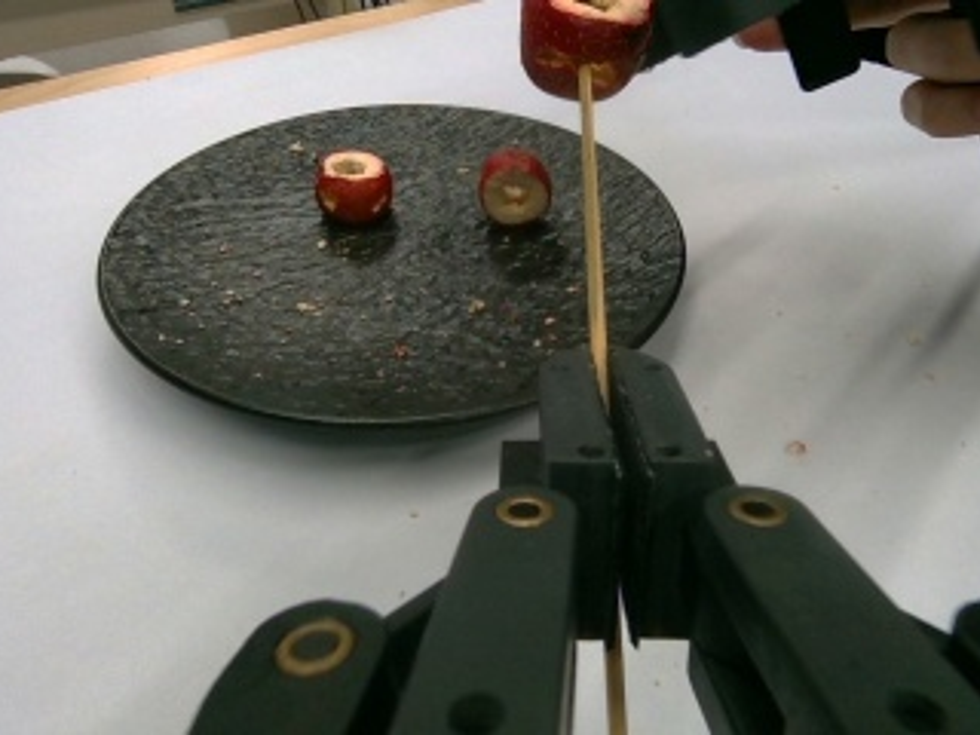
Can the hand, opened 60 millimetres, get around the red fruit chunk at (x=512, y=173)? Return JSON.
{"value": true}
Distance of the round black speckled stone plate at (x=387, y=326) relative to the red fruit chunk at (x=512, y=173)? (in mm) Return JSON.
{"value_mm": 81}
